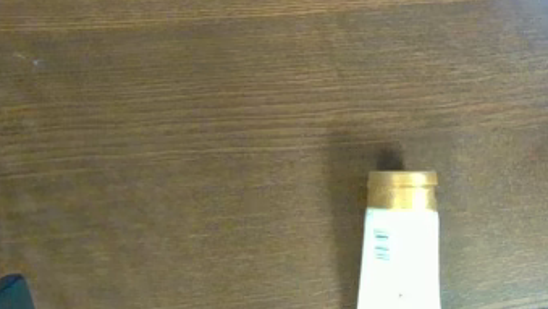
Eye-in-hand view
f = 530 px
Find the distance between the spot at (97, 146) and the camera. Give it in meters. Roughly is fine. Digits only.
0.39
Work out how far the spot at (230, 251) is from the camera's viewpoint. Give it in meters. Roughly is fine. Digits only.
0.39
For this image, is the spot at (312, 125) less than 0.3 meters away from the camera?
No.
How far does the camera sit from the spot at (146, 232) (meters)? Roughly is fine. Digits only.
0.39
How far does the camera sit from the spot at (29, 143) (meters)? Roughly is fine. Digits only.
0.39
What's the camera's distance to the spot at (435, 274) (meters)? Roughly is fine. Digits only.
0.35
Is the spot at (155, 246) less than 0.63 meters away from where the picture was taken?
Yes.
